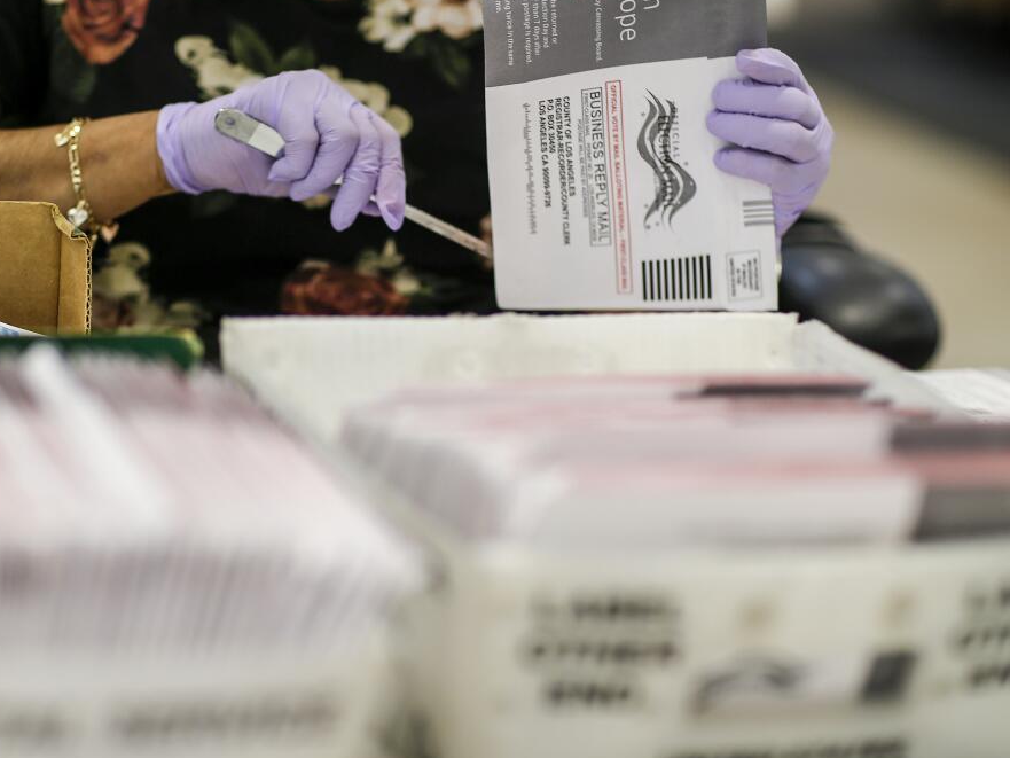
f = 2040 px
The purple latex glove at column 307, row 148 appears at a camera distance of 1.24 m.
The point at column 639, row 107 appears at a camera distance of 1.13 m.
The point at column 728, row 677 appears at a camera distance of 0.77 m.
